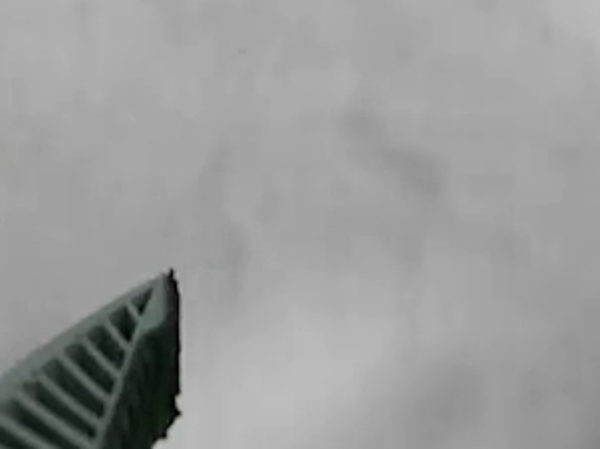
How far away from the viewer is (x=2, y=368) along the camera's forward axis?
0.160 meters

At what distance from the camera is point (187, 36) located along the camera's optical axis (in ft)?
0.509

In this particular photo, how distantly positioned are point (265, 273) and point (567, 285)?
50 millimetres

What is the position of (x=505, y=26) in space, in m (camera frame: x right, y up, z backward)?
(0.035, 0.033, -0.152)

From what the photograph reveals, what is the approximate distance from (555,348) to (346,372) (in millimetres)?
34

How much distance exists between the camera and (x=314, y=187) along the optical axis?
0.155 meters

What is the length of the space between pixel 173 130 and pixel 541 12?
0.066m

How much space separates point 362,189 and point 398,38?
0.087 feet

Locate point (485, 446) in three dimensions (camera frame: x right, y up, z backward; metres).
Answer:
(0.030, -0.036, -0.156)

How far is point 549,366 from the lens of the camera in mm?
155

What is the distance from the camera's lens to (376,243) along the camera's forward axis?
0.155m

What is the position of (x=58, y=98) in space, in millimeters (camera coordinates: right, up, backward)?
(-43, 22, -157)

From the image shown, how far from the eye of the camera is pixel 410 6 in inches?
6.02

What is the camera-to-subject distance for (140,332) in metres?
0.111

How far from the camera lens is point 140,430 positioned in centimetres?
10.7

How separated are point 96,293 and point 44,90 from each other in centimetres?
3.7

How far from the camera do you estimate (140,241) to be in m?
0.157

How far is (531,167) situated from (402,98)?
24mm
